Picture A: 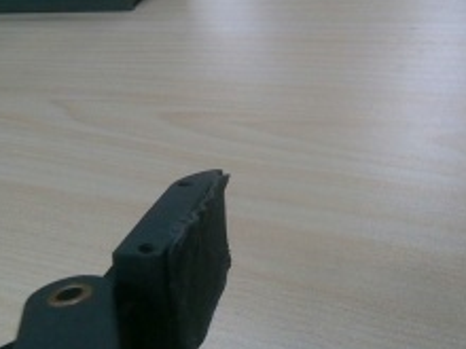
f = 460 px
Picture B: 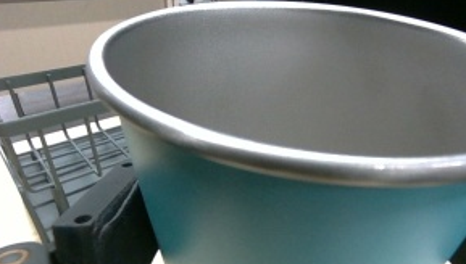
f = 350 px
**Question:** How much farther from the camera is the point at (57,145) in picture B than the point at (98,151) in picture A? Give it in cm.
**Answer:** 8

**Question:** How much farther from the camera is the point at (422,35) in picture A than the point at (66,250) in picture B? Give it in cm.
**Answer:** 21

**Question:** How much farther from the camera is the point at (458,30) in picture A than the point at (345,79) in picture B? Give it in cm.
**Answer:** 15

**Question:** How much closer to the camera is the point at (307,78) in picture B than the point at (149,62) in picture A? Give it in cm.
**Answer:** 20

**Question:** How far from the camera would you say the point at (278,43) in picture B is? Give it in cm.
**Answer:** 12

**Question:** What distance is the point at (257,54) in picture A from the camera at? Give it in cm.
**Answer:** 30

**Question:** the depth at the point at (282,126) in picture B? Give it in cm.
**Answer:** 13

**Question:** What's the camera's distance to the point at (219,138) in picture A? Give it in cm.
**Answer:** 24

